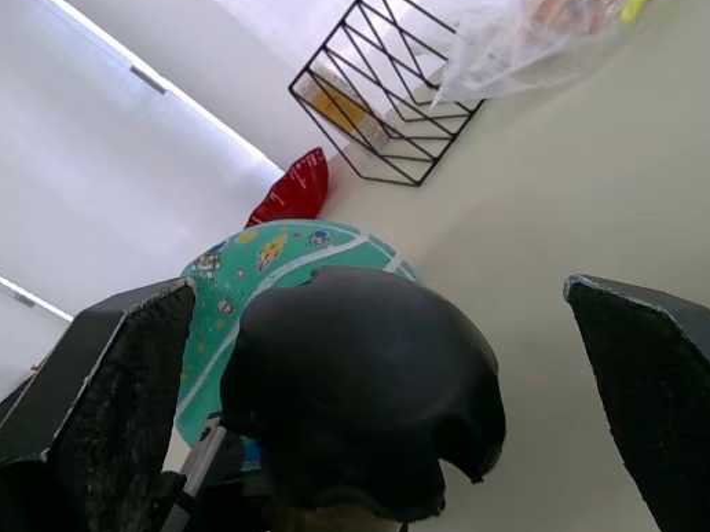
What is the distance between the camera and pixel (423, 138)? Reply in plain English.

Its depth is about 610 millimetres.

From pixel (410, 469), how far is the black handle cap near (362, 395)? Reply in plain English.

The distance is about 12 millimetres.

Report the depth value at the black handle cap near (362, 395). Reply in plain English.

Estimated at 80 millimetres.

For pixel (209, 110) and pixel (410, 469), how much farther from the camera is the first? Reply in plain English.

It's 965 millimetres deeper.

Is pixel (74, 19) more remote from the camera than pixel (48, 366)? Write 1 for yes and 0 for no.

1

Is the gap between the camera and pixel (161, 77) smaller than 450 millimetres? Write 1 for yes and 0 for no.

0

